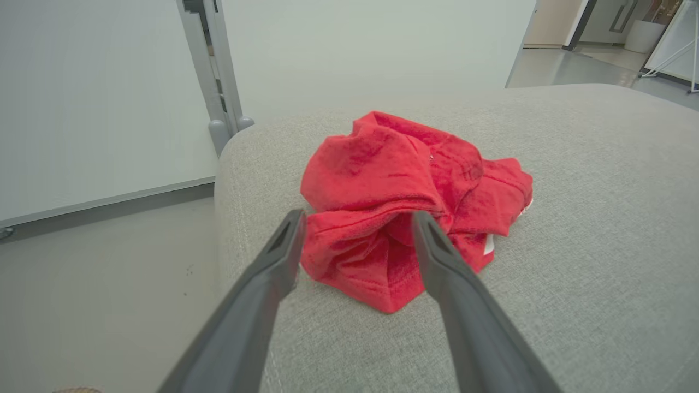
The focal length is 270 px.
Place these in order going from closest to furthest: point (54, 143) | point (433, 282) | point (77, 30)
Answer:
point (433, 282) < point (77, 30) < point (54, 143)

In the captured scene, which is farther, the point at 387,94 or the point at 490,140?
the point at 387,94

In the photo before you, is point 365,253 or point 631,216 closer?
point 365,253

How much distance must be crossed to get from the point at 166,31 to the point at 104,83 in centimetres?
17.0

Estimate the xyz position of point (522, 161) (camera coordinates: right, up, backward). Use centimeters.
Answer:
(21.4, 4.1, -32.7)

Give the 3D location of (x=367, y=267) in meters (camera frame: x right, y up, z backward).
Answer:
(0.013, -0.050, -0.186)

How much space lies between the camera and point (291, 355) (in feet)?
0.577

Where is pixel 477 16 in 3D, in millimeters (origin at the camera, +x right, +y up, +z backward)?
(382, 534, -782)

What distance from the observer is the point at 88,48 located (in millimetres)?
489

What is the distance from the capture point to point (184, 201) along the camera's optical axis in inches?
30.32

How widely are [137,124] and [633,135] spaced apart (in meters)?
0.963

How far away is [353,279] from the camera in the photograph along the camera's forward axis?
0.180m

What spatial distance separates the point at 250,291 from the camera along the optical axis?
7.1 centimetres

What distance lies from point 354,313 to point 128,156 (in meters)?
0.719

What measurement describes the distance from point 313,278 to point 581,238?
24.3 cm

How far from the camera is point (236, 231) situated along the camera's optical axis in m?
0.271

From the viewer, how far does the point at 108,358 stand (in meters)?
0.452

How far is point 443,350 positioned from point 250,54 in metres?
0.677

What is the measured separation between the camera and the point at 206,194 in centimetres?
79.6

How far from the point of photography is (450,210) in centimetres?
19.0

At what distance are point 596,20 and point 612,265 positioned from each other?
14.562 feet

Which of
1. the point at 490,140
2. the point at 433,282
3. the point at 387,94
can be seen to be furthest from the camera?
the point at 387,94

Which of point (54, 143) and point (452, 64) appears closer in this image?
point (54, 143)
